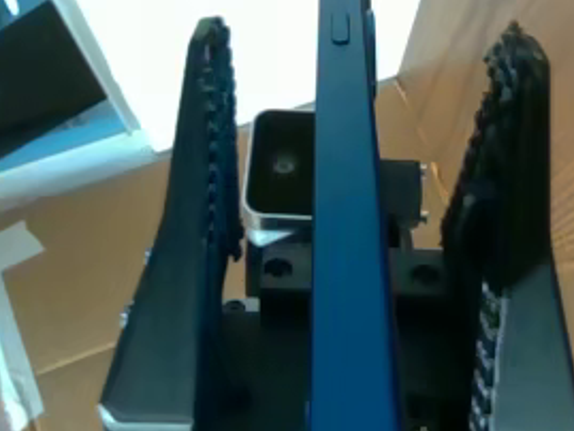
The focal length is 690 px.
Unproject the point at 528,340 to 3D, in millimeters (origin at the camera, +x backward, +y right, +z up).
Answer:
(-124, 45, -23)

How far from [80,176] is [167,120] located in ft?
0.45

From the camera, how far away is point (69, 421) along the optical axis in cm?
82.3

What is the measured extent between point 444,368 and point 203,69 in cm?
9.4

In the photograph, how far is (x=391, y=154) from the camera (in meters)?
0.96

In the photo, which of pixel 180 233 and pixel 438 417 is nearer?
pixel 180 233

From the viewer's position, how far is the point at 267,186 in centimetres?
21.5

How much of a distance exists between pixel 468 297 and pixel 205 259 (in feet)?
0.22

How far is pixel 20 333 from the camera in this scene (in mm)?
858

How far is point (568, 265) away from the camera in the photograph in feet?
2.12

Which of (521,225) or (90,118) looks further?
(90,118)

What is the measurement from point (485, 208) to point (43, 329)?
79.9 centimetres

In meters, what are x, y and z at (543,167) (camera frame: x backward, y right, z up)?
(-0.118, 0.045, 0.008)

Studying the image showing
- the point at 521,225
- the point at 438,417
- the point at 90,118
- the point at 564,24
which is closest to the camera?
the point at 521,225

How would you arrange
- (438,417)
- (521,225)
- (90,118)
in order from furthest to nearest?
(90,118)
(438,417)
(521,225)

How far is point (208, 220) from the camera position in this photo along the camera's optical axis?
4.94 inches

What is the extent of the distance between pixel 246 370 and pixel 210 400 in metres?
0.02

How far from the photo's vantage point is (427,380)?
0.17 metres

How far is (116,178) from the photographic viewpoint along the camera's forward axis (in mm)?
924

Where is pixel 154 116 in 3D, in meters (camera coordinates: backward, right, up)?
(-0.889, -0.163, 0.124)

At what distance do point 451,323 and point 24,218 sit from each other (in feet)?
2.70

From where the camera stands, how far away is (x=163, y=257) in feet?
0.41
